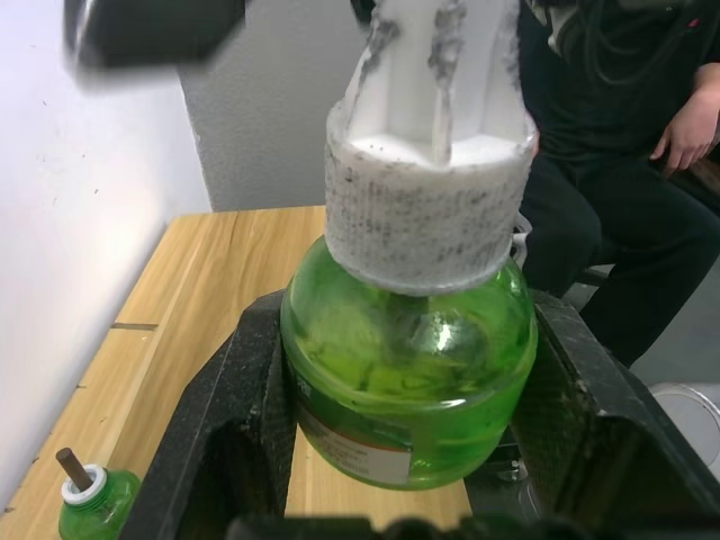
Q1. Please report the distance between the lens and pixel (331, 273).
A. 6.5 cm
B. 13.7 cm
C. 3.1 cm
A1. A

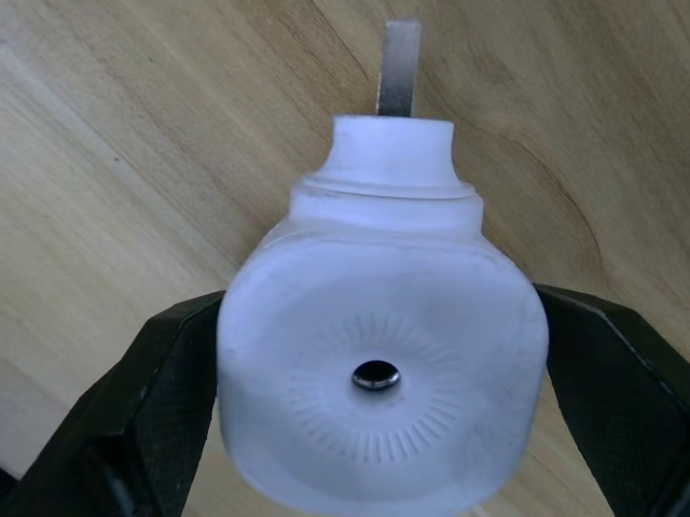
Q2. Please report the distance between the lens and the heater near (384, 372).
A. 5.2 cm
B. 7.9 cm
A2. B

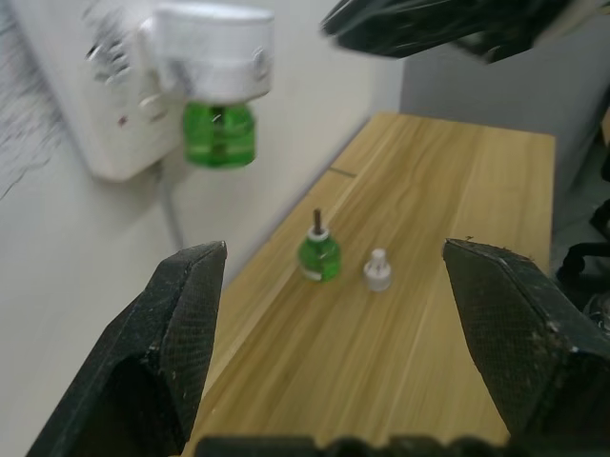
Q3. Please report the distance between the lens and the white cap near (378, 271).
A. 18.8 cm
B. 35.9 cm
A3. B

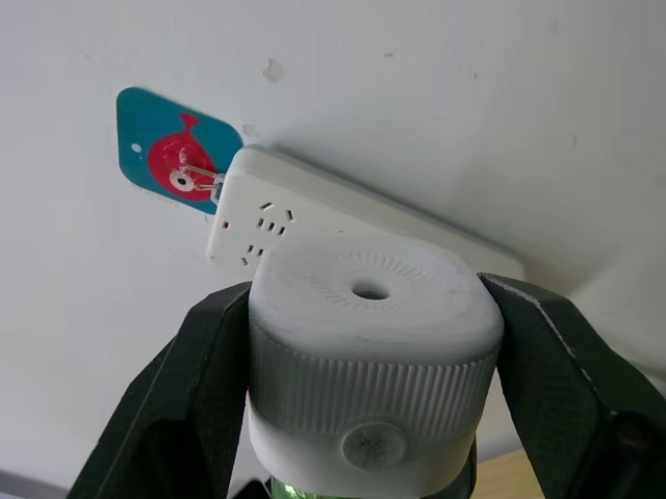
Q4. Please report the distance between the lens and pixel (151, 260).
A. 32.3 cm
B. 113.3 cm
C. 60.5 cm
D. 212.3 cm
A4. A

